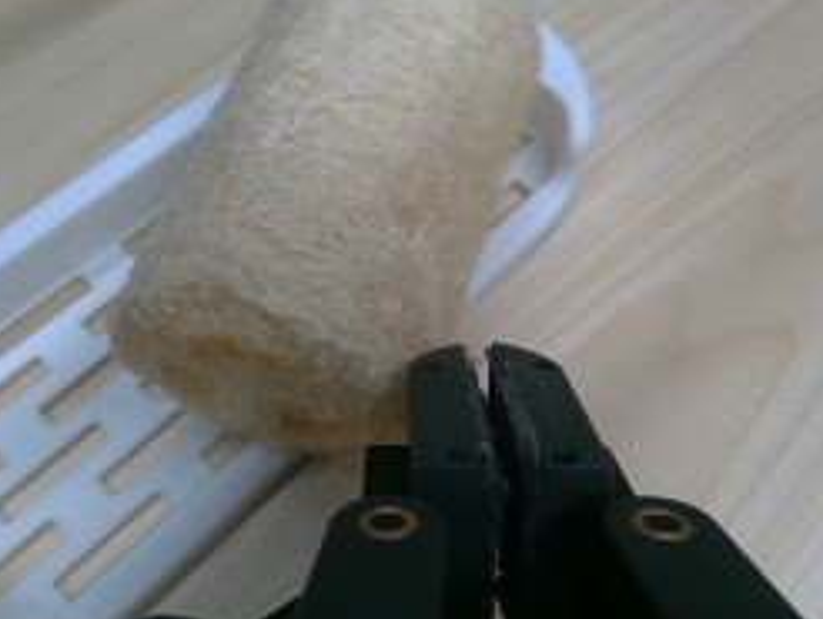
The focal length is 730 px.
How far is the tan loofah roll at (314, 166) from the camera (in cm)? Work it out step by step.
Physical size ≈ 4.6 cm
Endpoints: (216, 116), (480, 253)
Apparent size = sqrt((480 - 216)^2 + (253 - 116)^2) = 297 px
Distance from the camera = focal length * physical size / apparent size = 730 * 4.6 / 297 = 11.3 cm
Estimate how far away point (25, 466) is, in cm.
12.9
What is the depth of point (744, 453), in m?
0.14
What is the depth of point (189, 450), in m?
0.13
